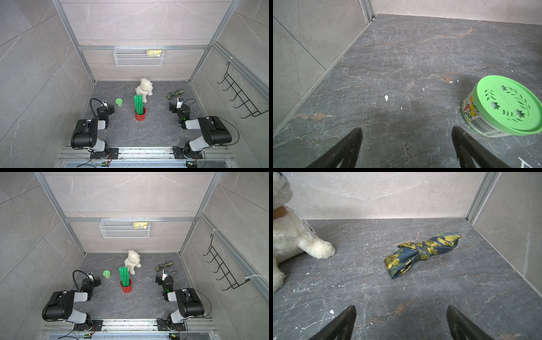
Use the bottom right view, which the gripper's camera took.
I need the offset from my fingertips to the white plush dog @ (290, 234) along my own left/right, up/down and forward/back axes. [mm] Left: 229 mm, up: 39 mm, forward: 125 mm
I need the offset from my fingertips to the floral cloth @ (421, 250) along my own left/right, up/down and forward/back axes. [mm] Right: 41 mm, up: 4 mm, forward: 133 mm
